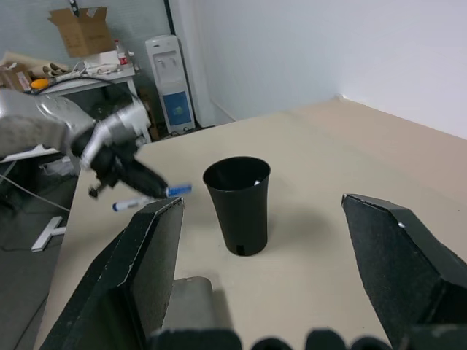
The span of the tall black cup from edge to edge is 6.2 centimeters.
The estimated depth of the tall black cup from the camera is 37.5 centimeters.
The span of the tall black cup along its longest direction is 12.3 centimeters.
